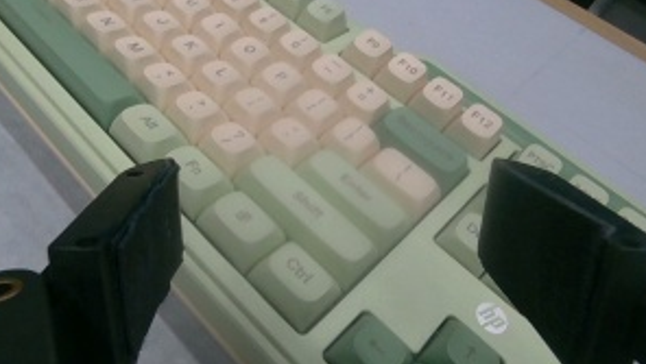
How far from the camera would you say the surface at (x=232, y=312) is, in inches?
5.1
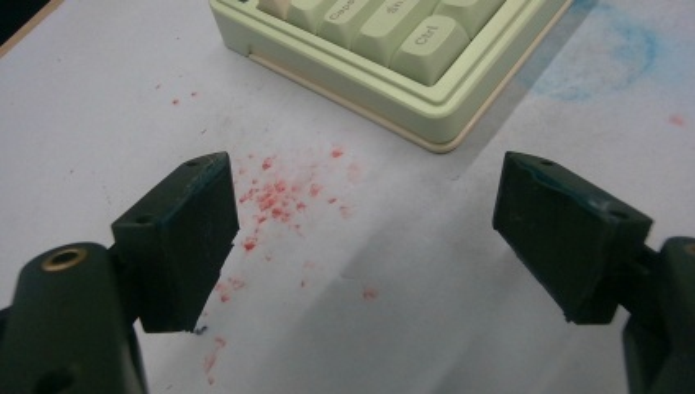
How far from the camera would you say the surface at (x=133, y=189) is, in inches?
6.9
